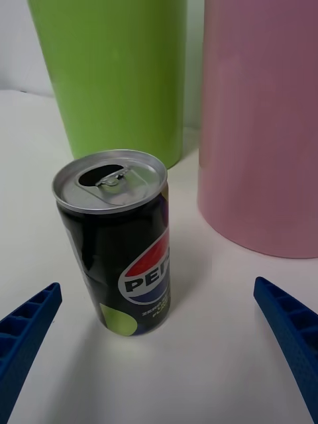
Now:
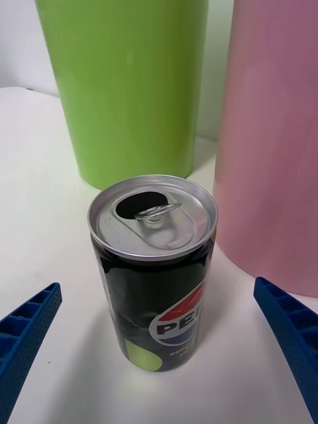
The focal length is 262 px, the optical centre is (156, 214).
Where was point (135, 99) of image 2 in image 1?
[123, 91]
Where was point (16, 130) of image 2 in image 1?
[14, 129]
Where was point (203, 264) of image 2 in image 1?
moved
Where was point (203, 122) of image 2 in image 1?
[190, 113]
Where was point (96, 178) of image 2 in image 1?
hidden
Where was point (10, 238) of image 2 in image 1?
[15, 223]
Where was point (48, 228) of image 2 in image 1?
[49, 213]
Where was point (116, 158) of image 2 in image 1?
[109, 146]
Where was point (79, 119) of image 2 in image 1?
[73, 112]
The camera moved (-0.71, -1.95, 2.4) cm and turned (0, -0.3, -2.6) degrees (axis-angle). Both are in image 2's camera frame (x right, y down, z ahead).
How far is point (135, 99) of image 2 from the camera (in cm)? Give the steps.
Match in image 1: (123, 91)
Lens distortion: small
Corrected for the turn = (123, 91) rotated by (0, 0.3, 2.6) degrees = (130, 90)
Shift in y = 90 - 99 = -9 px, too small to triangulate
Estimated depth ≈ 22.2 cm
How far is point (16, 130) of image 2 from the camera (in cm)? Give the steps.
Match in image 1: (14, 129)
Lens distortion: small
Corrected for the turn = (14, 129) rotated by (0, 0.3, 2.6) degrees = (20, 123)
Shift in y = 123 - 130 = -7 px, too small to triangulate
Estimated depth ≈ 43.9 cm
